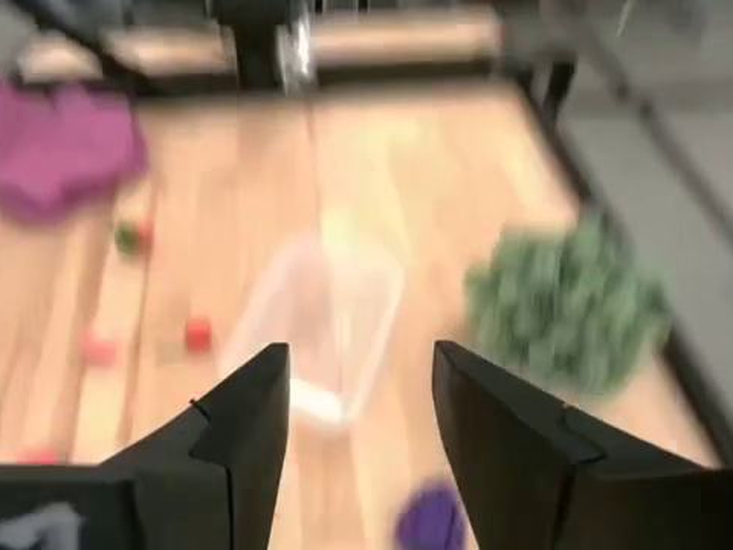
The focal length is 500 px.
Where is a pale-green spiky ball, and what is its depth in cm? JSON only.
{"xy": [565, 306], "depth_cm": 34.7}
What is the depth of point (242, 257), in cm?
53.3
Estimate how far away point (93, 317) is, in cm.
49.0
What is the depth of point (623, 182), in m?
1.79
